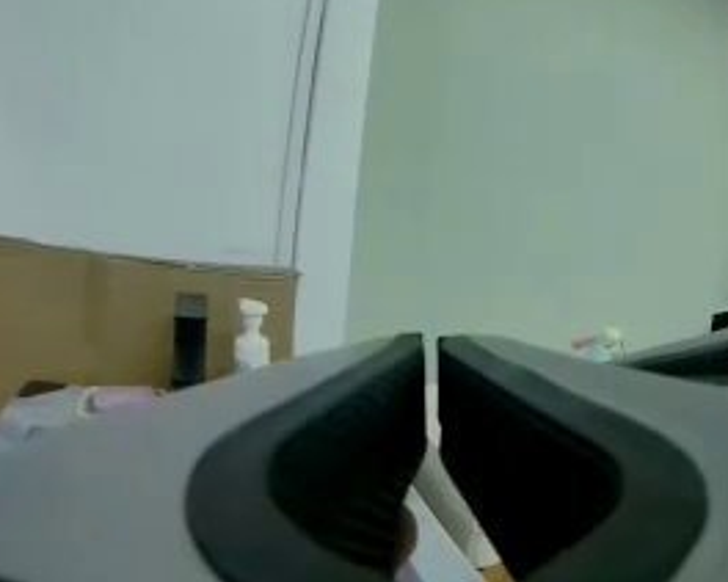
<question>For this image, determine the depth of the spot at pixel (153, 277). In cm, please. A rough figure will do.</question>
<answer>65 centimetres</answer>
<question>How far apart are the spot at pixel (321, 271) and the spot at pixel (641, 111) in real space, point to point? In cm, please. A rough figure will do.</question>
<answer>129 centimetres</answer>
<question>What is the true 3D distance from the spot at pixel (401, 307) to the spot at pixel (153, 277)? In cm, please. A rough figure will do.</question>
<answer>57 centimetres</answer>
<question>How far do you reckon the spot at pixel (368, 241) is from the spot at pixel (89, 56)? In cm, please. A rough figure will do.</question>
<answer>67 centimetres</answer>
